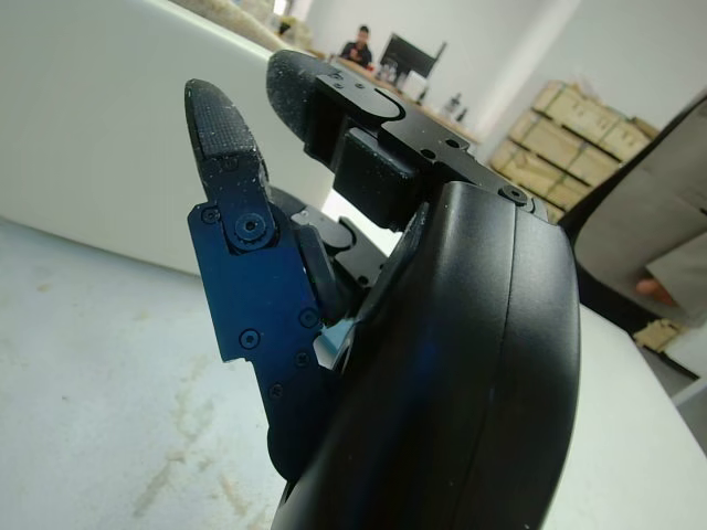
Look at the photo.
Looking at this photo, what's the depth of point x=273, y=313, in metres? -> 0.070 metres
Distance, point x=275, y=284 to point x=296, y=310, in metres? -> 0.007 metres
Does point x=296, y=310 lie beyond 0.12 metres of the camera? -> no
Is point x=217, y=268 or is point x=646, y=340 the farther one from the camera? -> point x=646, y=340
